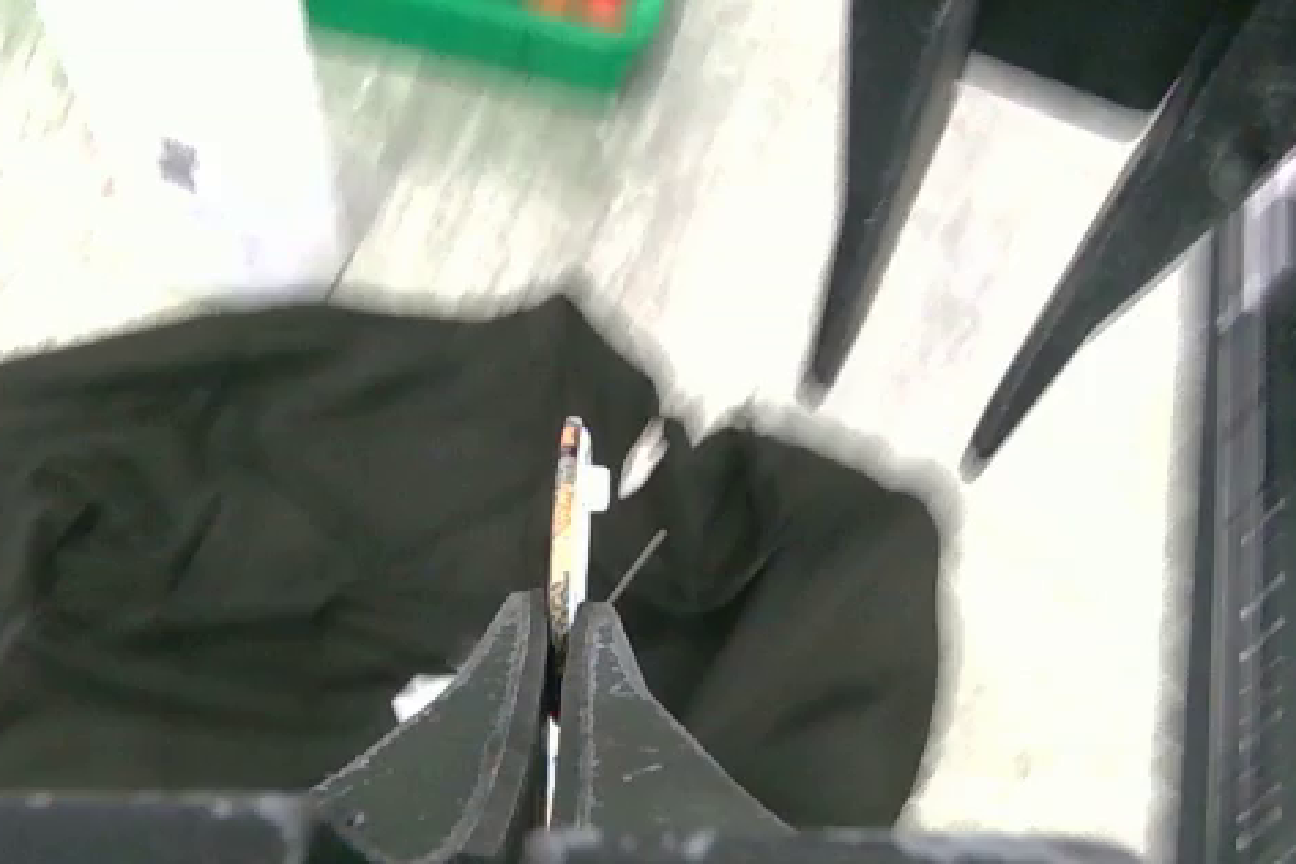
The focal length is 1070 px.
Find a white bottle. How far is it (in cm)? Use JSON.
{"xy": [168, 6], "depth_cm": 33.5}
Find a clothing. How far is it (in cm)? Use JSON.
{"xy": [187, 545], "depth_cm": 41.5}
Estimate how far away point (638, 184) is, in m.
0.54
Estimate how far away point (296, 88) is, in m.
0.38
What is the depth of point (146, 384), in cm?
43.9
